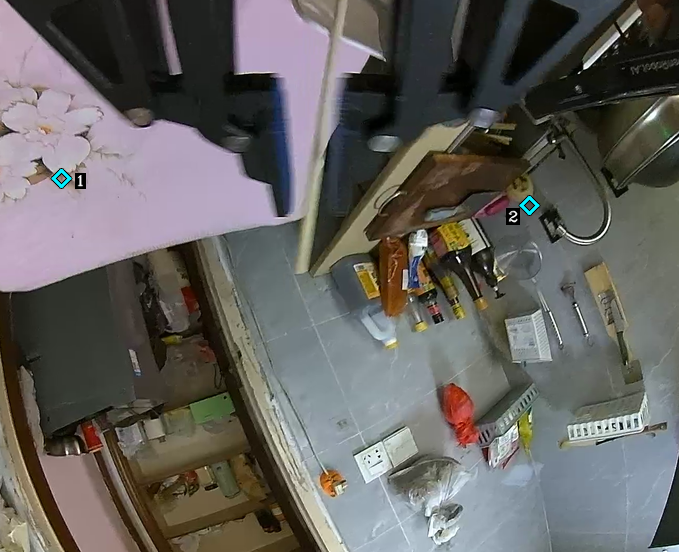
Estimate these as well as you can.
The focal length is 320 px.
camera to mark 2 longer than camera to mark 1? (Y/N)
Y
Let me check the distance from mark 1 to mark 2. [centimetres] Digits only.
99.4
